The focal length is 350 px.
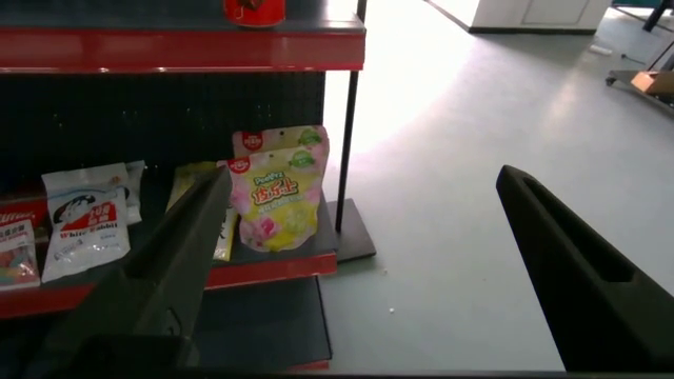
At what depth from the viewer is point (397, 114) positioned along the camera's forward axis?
2086 mm

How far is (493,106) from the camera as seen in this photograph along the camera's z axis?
7.413ft

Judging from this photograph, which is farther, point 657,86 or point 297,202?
point 657,86

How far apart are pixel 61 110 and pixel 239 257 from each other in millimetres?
462

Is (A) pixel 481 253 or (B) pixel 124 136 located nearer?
(B) pixel 124 136

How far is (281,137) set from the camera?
0.62 m

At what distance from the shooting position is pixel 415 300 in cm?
124.8

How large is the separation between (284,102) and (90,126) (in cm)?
40.6

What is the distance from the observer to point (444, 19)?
3.41m

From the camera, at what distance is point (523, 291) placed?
1.33m

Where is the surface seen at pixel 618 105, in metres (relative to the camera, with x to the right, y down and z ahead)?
(1.972, -0.612, 2.453)

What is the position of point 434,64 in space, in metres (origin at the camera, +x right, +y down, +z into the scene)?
(0.727, -0.968, 2.635)

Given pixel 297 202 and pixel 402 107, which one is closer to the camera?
pixel 297 202

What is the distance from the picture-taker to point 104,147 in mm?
754

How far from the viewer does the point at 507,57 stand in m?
2.86

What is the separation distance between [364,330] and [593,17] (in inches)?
165.91

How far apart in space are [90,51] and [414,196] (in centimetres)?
142.1

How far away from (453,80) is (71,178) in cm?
236.7

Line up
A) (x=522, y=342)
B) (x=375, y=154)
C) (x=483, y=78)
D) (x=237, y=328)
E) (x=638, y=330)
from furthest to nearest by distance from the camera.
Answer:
1. (x=483, y=78)
2. (x=375, y=154)
3. (x=522, y=342)
4. (x=237, y=328)
5. (x=638, y=330)

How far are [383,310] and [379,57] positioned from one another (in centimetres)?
202.9

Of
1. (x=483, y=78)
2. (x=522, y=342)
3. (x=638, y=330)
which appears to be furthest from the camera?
(x=483, y=78)

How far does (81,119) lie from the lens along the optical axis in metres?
0.70

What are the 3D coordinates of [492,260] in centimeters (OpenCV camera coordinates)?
(62.5, 27.9, 141.7)
